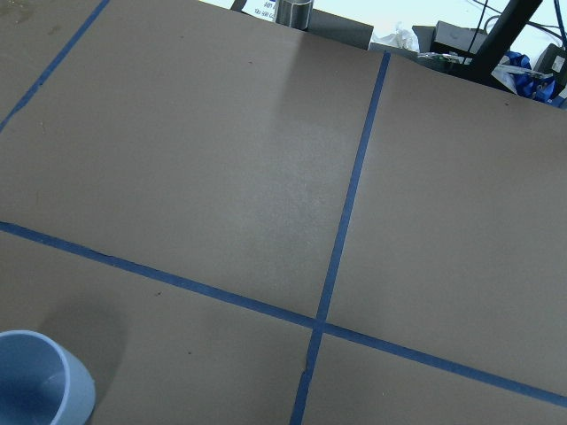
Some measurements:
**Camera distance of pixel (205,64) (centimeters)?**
54 cm.

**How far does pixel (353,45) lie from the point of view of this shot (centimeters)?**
64 cm.

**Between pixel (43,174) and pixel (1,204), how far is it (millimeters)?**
50 mm.

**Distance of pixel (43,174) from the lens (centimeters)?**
44 cm.

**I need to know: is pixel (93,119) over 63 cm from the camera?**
Nope.

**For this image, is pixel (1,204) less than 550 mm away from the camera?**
Yep.

